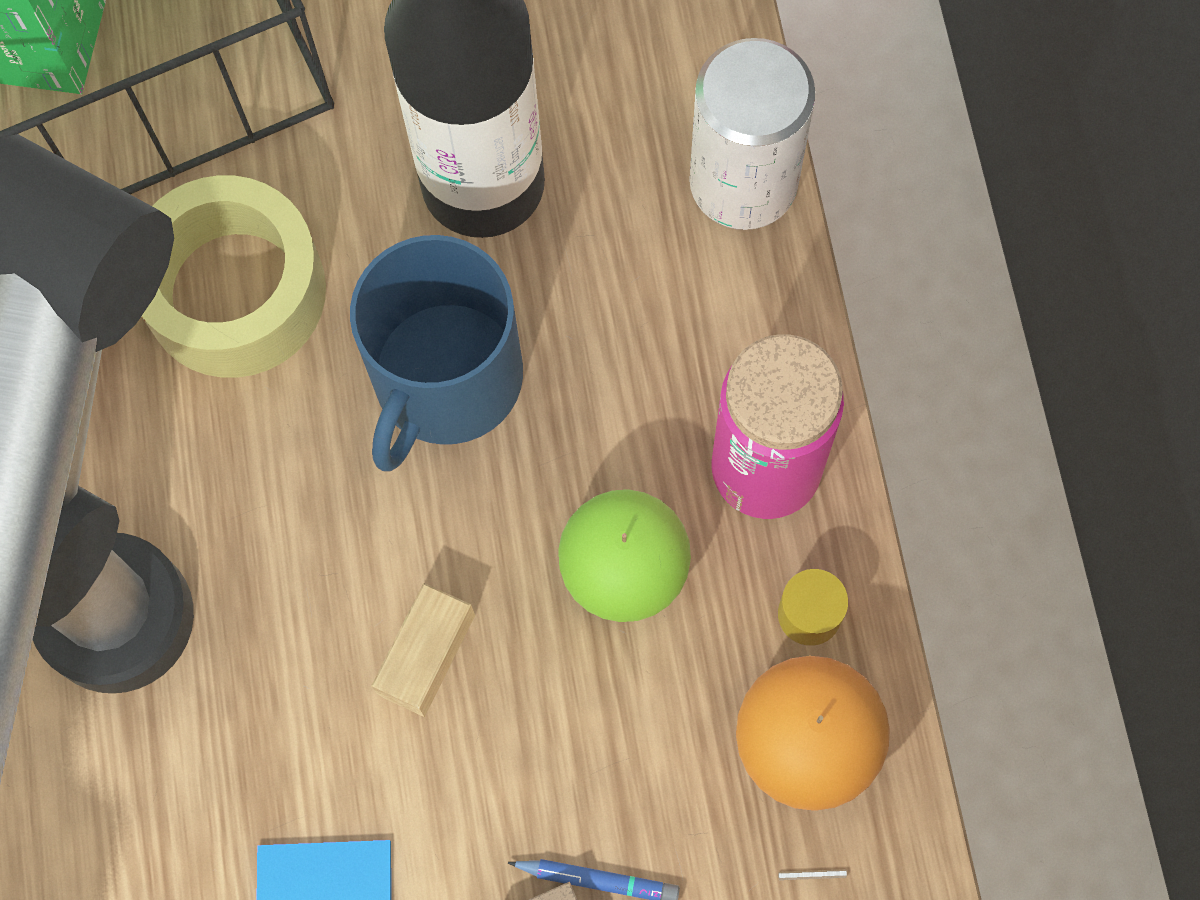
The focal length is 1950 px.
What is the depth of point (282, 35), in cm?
122.3
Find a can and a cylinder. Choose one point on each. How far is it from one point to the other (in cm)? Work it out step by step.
Can: at (750, 132), depth ≈ 106.4 cm
Cylinder: at (812, 607), depth ≈ 107.5 cm
Gap in the image plane ≈ 26.3 cm
Depth gap = 107.5 - 106.4 = 1.1 cm
Total distance = sqrt(gap in the image plane^2 + depth gap^2) = sqrt(26.3^2 + 1.1^2) = 26.3 cm
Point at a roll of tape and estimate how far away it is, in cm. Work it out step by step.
Pixel: (268, 324)
Opposite edges: (226, 377), (246, 178)
Apparent size = sqrt((246 - 226)^2 + (377 - 178)^2) = 200 px
Actual size ≈ 11.7 cm
Distance from the camera = focal length * actual size / apparent size = 1950 * 11.7 / 200 = 114.1 cm
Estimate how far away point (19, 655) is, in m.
0.793
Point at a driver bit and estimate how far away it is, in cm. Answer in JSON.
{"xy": [812, 874], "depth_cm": 106.1}
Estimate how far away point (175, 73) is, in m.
1.216
